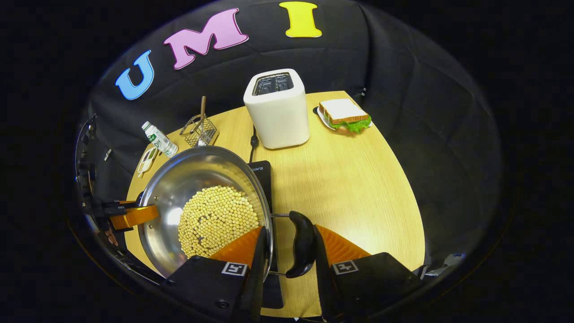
Of the spot at pixel x=319, y=63 and the spot at pixel x=258, y=94, the one in front from the camera's view is the spot at pixel x=258, y=94.
Of the spot at pixel x=374, y=101 and the spot at pixel x=209, y=177, the one in front from the camera's view is the spot at pixel x=209, y=177.
The photo places the spot at pixel x=332, y=209 at a depth of 25 cm.
The spot at pixel x=250, y=98 appears at a camera distance of 24 cm.
The photo places the spot at pixel x=367, y=182 at a depth of 27 cm.
